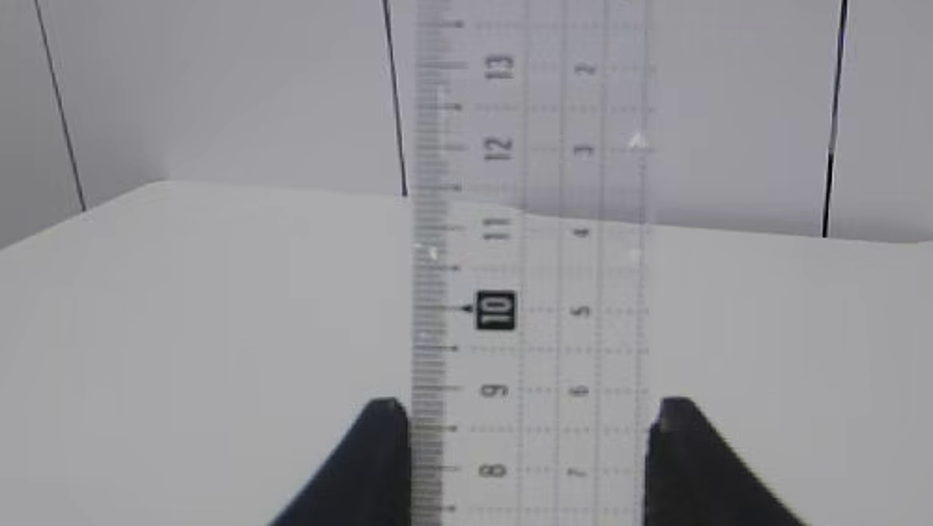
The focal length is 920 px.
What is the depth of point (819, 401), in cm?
55.2
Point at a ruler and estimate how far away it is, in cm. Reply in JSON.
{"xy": [531, 145], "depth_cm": 11.4}
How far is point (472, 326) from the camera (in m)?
0.115
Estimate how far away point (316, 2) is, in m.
0.884
